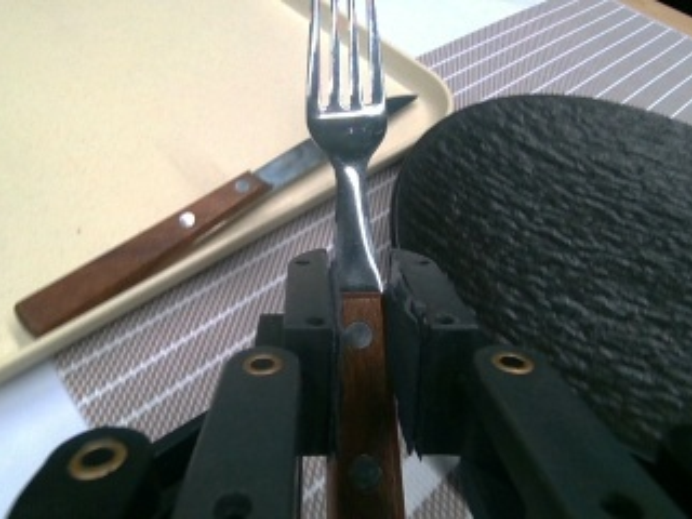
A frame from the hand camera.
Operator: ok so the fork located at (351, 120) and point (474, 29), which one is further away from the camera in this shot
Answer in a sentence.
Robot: Out of the fork located at (351, 120) and point (474, 29), the one further from the camera is point (474, 29).
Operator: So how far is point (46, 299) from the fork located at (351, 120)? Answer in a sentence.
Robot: The fork located at (351, 120) lies at a distance from point (46, 299) of about 10.9 cm.
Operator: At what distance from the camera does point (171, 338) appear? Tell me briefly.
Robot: The distance from the camera to point (171, 338) is 15.7 cm.
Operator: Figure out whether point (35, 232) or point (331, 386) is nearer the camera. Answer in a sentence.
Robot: Weighing point (331, 386) against point (35, 232) for camera distance, the nearer is point (331, 386).
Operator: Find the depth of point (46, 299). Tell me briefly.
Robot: The camera's distance to point (46, 299) comes out to 14.2 cm.
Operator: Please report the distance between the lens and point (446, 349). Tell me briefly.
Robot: Looking through the camera, point (446, 349) is about 7.6 cm away.
